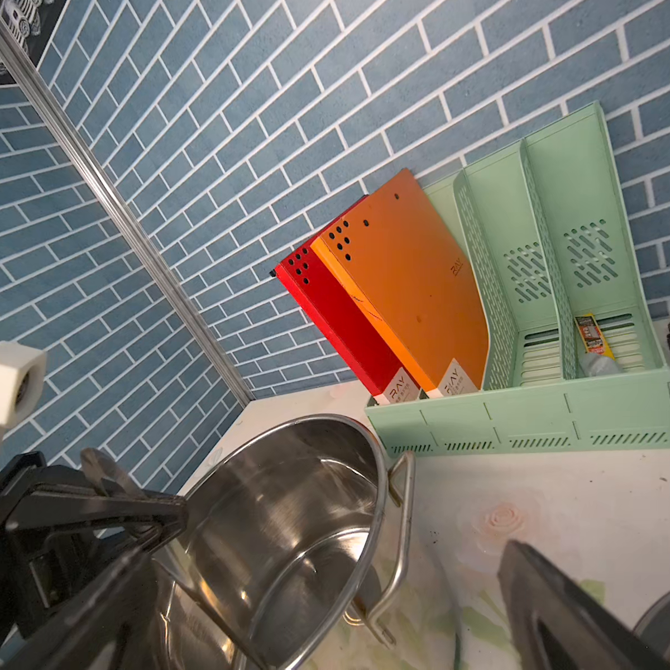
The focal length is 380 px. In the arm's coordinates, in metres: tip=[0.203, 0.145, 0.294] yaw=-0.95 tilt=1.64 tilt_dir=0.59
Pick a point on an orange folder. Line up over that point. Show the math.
Orange folder: pixel (391, 252)
Where the gripper would land: below the picture
Error right in the picture ≈ 0.081 m
Error up in the picture ≈ 0.402 m
Picture right, in the arm's axes = (cos(yaw), sin(yaw)) = (cos(-0.95), sin(-0.95)) = (0.582, -0.813)
Picture up, in the arm's axes = (-sin(yaw), cos(yaw)) = (0.813, 0.582)
Move = error right * picture right + error up * picture up = 0.081 * (0.582, -0.813) + 0.402 * (0.813, 0.582) = (0.374, 0.168) m
New position = tip + move = (0.203, 0.145) + (0.374, 0.168) = (0.577, 0.313) m
Length of the move = sqrt(0.374^2 + 0.168^2) = 0.410 m
Already lined up (within 0.02 m)? 0.410 >= 0.02, so no
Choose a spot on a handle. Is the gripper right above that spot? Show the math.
Handle: pixel (402, 498)
Where the gripper would land: below the picture
Error right in the picture ≈ -0.003 m
Error up in the picture ≈ 0.146 m
Picture right, in the arm's axes = (cos(yaw), sin(yaw)) = (cos(-0.95), sin(-0.95)) = (0.582, -0.813)
Picture up, in the arm's axes = (-sin(yaw), cos(yaw)) = (0.813, 0.582)
Move = error right * picture right + error up * picture up = -0.003 * (0.582, -0.813) + 0.146 * (0.813, 0.582) = (0.117, 0.087) m
New position = tip + move = (0.203, 0.145) + (0.117, 0.087) = (0.320, 0.232) m
Length of the move = sqrt(0.117^2 + 0.087^2) = 0.146 m
Lined up (within 0.02 m)? 0.146 >= 0.02, so no
